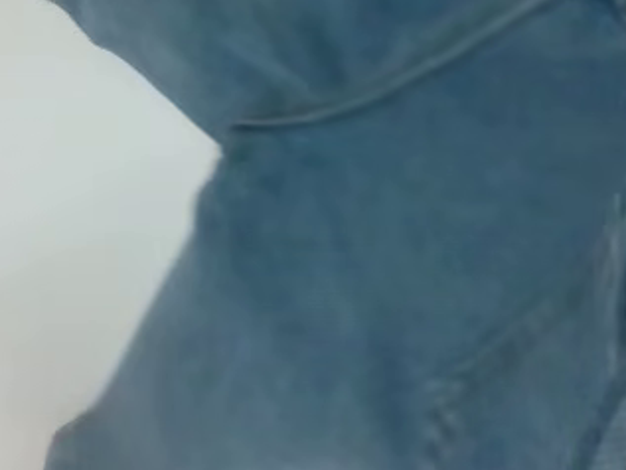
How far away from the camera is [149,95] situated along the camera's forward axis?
504 mm

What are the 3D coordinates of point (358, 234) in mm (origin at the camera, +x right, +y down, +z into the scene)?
(13, 0, 342)

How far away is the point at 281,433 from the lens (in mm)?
382

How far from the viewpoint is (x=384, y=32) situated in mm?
324

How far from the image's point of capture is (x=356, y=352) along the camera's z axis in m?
0.347

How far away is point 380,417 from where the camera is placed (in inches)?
13.31

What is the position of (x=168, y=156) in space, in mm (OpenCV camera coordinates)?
(-59, -32, 490)

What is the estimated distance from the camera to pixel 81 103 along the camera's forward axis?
0.573 m

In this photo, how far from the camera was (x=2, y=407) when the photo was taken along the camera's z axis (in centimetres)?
69.2

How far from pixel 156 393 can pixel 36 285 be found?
0.682 ft

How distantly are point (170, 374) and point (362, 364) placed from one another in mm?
118

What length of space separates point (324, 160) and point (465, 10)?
76 millimetres

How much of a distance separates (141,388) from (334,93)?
0.563 ft

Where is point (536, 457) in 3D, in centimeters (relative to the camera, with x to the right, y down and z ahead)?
(5.3, 5.3, 29.0)

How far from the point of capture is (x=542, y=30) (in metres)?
0.271

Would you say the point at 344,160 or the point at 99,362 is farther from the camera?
the point at 99,362

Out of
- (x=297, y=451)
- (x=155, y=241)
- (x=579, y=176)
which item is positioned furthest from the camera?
(x=155, y=241)

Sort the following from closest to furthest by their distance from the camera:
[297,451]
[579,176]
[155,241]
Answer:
1. [579,176]
2. [297,451]
3. [155,241]

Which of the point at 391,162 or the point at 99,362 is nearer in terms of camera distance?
the point at 391,162

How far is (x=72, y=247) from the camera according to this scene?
1.933 feet

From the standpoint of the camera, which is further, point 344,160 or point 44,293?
point 44,293

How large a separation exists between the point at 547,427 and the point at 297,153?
121mm

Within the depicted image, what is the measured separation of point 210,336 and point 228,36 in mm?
102
